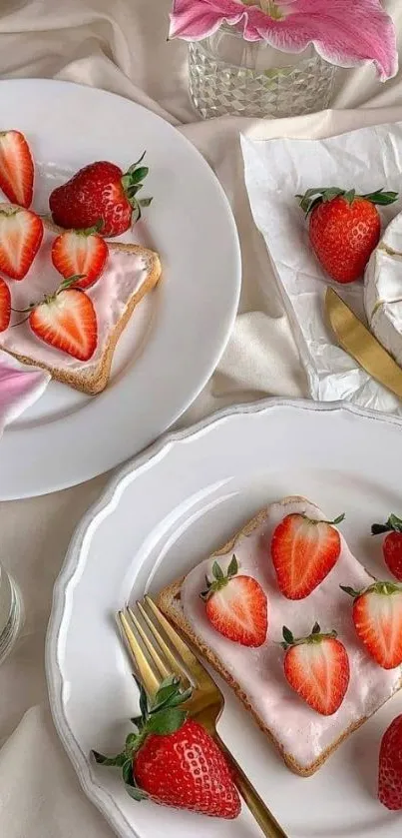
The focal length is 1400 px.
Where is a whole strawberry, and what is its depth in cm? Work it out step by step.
Pixel: (175, 758)
Edges: (140, 697), (227, 818)
Size in pixels = sqrt((227 - 140)^2 + (818 - 697)^2) = 149 px
Physical size ≈ 6.0 cm
Distance from the camera = focal length * physical size / size in pixels = 1400 * 6.0 / 149 = 56.4 cm
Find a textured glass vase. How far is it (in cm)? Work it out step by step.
Pixel: (255, 78)
Edges: (189, 69), (332, 88)
Size in pixels = sqrt((332 - 189)^2 + (88 - 69)^2) = 144 px
Physical size ≈ 8.0 cm
Distance from the camera = focal length * physical size / size in pixels = 1400 * 8.0 / 144 = 77.8 cm
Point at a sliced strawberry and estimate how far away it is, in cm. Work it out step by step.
Pixel: (317, 669)
Edges: (284, 626), (335, 712)
Size in pixels = sqrt((335 - 284)^2 + (712 - 626)^2) = 100 px
Physical size ≈ 4.2 cm
Distance from the camera = focal length * physical size / size in pixels = 1400 * 4.2 / 100 = 58.8 cm
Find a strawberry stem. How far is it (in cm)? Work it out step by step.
Pixel: (148, 725)
Edges: (123, 779), (179, 680)
Size in pixels = sqrt((179 - 123)^2 + (779 - 680)^2) = 114 px
Physical size ≈ 4.6 cm
Distance from the camera = focal length * physical size / size in pixels = 1400 * 4.6 / 114 = 56.5 cm
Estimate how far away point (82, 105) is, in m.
0.764
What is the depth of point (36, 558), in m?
0.650
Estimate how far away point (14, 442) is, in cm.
65.9
